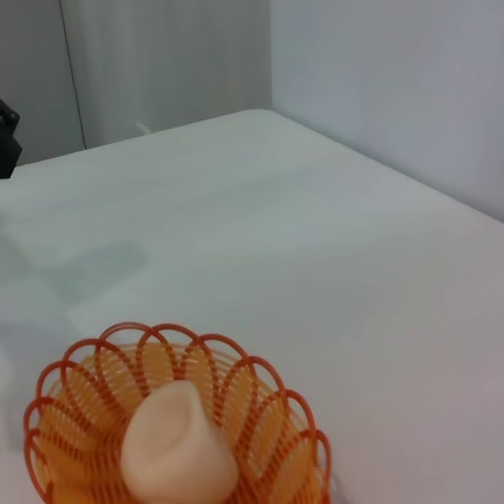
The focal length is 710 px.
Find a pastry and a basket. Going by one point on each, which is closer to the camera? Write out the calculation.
Pastry: pixel (178, 455), depth: about 34.5 cm
Basket: pixel (76, 412), depth: about 39.6 cm
Depths: 34.5 < 39.6
Closer to the camera: pastry
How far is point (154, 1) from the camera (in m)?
1.261
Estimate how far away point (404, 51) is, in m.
0.658
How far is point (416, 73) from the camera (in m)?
0.652
